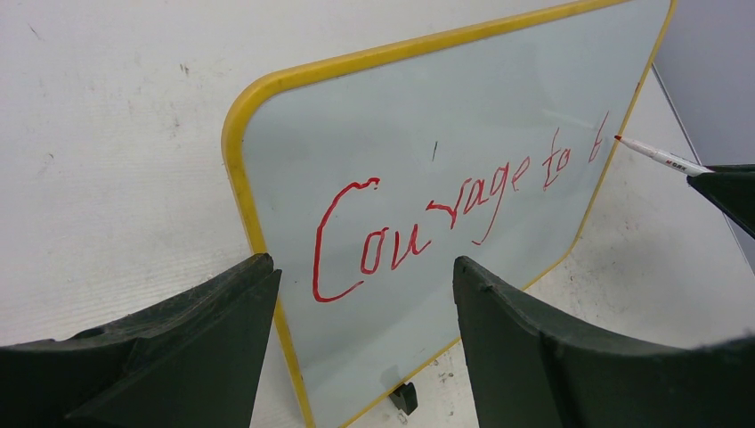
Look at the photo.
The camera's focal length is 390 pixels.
How far into the scene is the marker located at (661, 156), counting from the camera?
12.5 inches
The marker located at (661, 156) left of the gripper? (Y/N)
N
Which way to the whiteboard located at (418, 149) from the tool tip, left or right?
Right
